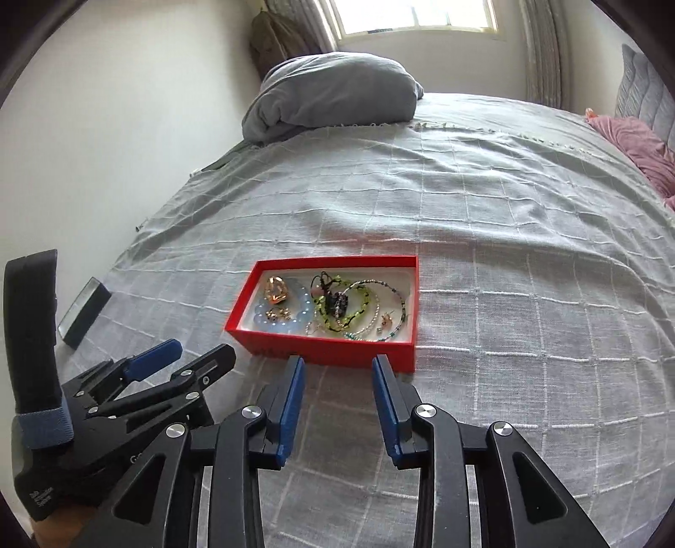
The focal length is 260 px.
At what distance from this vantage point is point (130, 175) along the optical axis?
3.083 ft

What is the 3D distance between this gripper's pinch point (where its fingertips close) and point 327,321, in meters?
0.10

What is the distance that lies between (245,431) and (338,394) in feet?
0.56

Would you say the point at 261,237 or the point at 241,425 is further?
the point at 261,237

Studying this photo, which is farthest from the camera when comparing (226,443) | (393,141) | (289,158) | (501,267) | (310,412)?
(289,158)

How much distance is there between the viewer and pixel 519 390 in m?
0.18

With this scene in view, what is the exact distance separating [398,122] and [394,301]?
0.70 metres

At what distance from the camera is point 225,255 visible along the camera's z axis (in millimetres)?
414

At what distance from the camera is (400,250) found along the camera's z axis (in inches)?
12.41

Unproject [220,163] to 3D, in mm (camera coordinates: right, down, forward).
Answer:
(-449, -504, 815)

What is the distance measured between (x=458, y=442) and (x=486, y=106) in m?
1.23

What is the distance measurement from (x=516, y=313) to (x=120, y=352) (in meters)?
0.60

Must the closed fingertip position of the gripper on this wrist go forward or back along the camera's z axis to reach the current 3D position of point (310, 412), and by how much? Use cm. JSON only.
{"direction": "forward", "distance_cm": 9.5}

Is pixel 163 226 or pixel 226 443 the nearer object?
pixel 226 443

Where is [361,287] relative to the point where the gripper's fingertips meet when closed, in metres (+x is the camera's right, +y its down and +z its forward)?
(0.021, -0.046, 0.118)

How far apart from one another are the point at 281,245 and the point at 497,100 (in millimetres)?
1288

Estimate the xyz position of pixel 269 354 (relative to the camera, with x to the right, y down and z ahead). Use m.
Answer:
(-0.073, 0.060, 0.262)

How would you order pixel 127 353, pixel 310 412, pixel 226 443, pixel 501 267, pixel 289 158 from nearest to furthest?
pixel 226 443 < pixel 310 412 < pixel 501 267 < pixel 127 353 < pixel 289 158

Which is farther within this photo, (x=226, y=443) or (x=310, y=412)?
(x=310, y=412)

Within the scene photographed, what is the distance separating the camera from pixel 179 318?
1.144 feet

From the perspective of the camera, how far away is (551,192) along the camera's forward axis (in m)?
0.33

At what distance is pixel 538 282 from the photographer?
23.9cm

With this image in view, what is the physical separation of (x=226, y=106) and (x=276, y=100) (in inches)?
51.66

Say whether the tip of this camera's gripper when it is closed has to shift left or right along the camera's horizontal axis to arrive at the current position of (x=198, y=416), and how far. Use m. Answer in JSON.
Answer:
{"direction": "left", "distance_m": 0.066}

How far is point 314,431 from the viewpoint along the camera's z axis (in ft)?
0.70

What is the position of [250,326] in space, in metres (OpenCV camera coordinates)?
(-0.090, 0.030, 0.254)

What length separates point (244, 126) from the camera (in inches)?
29.09
